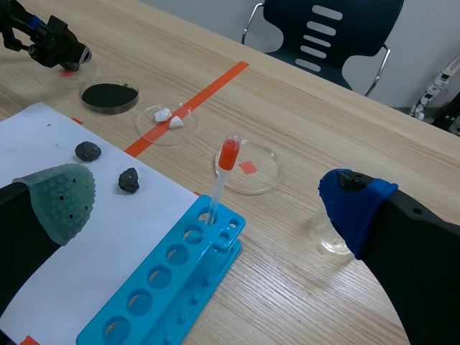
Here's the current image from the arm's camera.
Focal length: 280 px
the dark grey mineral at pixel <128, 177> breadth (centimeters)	2.1
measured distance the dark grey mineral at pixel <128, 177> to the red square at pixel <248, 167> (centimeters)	15.8
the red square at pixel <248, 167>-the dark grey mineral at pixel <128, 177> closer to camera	dark grey mineral
